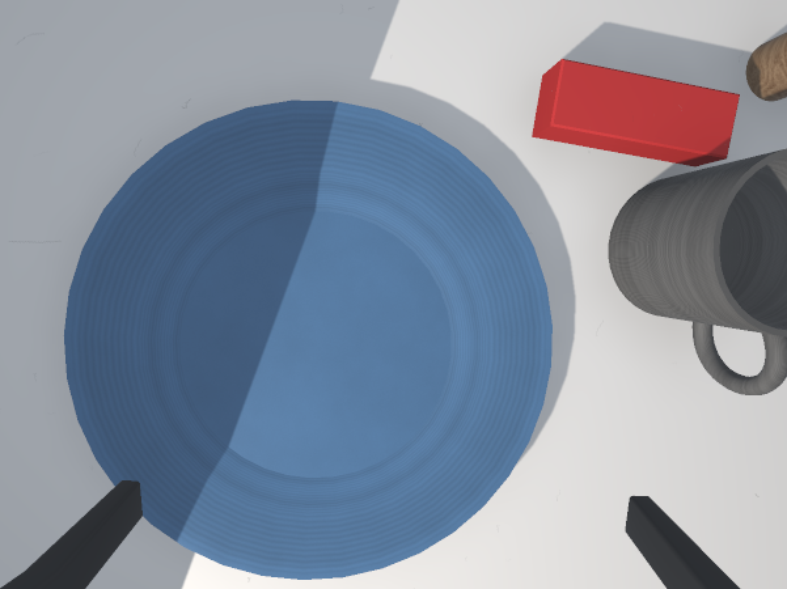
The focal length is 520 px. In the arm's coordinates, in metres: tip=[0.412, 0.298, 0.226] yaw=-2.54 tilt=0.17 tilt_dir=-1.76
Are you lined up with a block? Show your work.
Block: pixel (634, 114)
Spot straight below the gripper: (345, 354)
Offset right in the image ≈ 0.152 m
Offset up in the image ≈ 0.133 m
Image right, in the arm's axes = (cos(yaw), sin(yaw)) = (cos(-2.54), sin(-2.54)) = (-0.824, -0.566)
Image up, in the arm's axes = (-sin(yaw), cos(yaw)) = (0.566, -0.824)
Move = offset right × image right + offset up × image up = 0.152 × (-0.824, -0.566) + 0.133 × (0.566, -0.824) = (-0.050, -0.196) m
New position = tip + move = (0.412, 0.298) + (-0.050, -0.196) = (0.362, 0.102) m
Distance to move = √((-0.050)² + (-0.196)²) = 0.202 m
Lined up (within 0.02 m)? 0.202 ≥ 0.02, so no
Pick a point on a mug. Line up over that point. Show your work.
Mug: pixel (685, 258)
Spot straight below the gripper: (345, 354)
Offset right in the image ≈ 0.158 m
Offset up in the image ≈ 0.057 m
Image right, in the arm's axes = (cos(yaw), sin(yaw)) = (cos(-2.54), sin(-2.54)) = (-0.824, -0.566)
Image up, in the arm's axes = (-sin(yaw), cos(yaw)) = (0.566, -0.824)
Move = offset right × image right + offset up × image up = 0.158 × (-0.824, -0.566) + 0.057 × (0.566, -0.824) = (-0.098, -0.136) m
New position = tip + move = (0.412, 0.298) + (-0.098, -0.136) = (0.314, 0.162) m
Distance to move = √((-0.098)² + (-0.136)²) = 0.168 m
Lined up already (within 0.02 m)? 0.168 ≥ 0.02, so no
